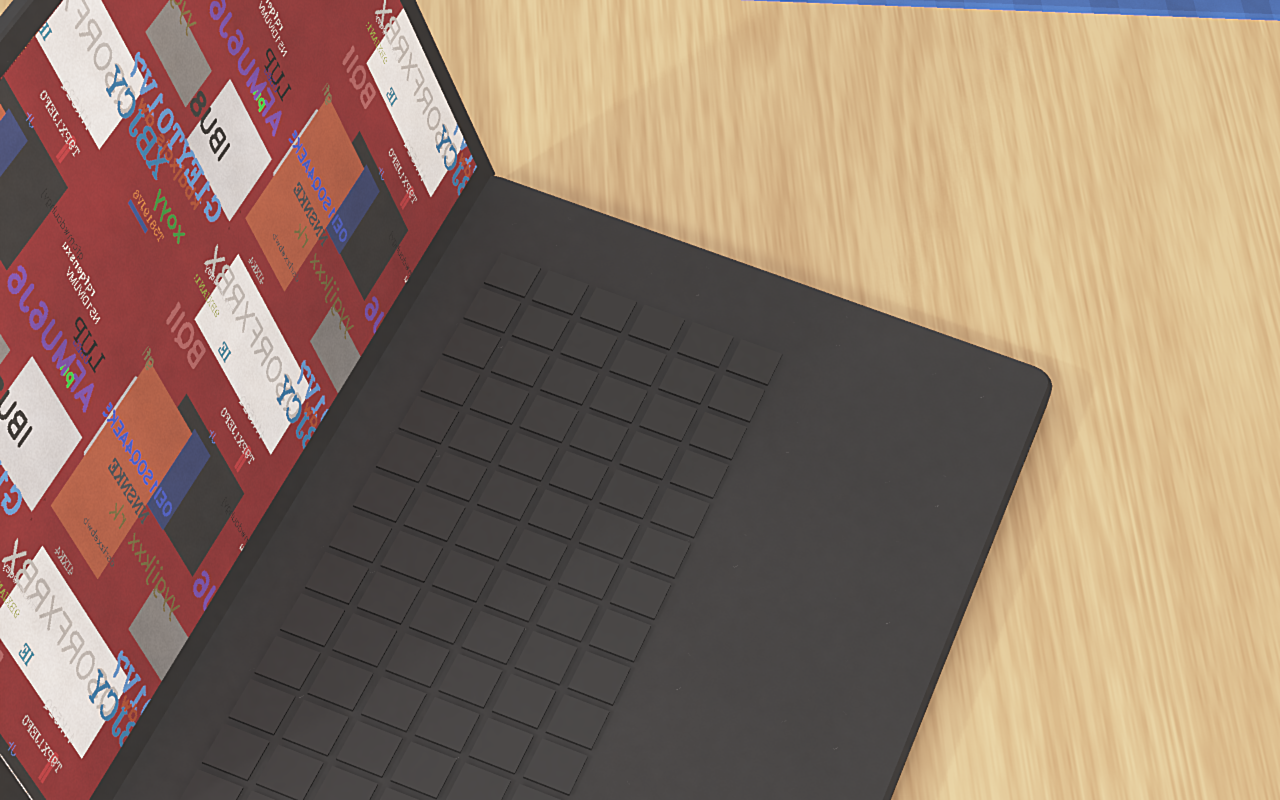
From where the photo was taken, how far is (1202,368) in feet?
3.649

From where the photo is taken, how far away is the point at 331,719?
95.9 cm

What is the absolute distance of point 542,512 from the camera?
102.2 cm

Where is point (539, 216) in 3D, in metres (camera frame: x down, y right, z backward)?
(-0.069, -0.038, -1.112)

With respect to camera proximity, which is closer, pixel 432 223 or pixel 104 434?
pixel 104 434

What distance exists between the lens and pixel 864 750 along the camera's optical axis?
974 mm

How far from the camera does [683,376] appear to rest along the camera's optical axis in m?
1.067

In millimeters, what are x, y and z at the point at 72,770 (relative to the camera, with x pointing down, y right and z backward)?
(114, -175, -915)

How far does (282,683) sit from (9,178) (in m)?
0.192

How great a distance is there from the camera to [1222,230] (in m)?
1.160

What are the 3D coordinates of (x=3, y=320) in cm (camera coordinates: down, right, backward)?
(-2.4, -18.9, -88.3)

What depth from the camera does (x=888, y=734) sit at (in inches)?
38.52

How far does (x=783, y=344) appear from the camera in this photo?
3.553 feet

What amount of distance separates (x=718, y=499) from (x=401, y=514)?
0.362ft

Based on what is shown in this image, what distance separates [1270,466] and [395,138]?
34.0 cm

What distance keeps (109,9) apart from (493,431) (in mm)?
211

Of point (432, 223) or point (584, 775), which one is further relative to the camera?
point (432, 223)

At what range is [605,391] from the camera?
41.70 inches

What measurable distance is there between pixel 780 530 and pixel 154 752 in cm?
22.9

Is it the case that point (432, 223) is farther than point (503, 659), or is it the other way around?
point (432, 223)

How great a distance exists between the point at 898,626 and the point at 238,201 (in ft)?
0.865
